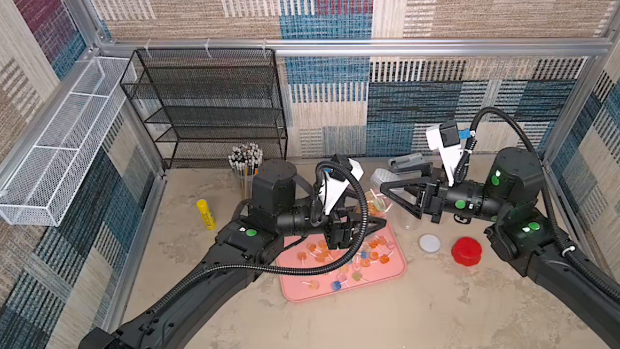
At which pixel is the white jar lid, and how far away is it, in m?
(430, 242), 1.037 m
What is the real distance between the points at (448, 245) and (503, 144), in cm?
42.8
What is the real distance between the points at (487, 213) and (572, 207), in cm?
70.0
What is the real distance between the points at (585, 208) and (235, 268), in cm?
98.6
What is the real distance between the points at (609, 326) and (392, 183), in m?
0.333
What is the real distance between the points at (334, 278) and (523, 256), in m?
0.509
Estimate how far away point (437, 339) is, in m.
0.896
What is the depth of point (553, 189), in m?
1.217
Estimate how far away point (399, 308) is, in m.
0.934
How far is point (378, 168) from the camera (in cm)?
67.7
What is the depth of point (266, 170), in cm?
60.3
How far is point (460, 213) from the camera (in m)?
0.638
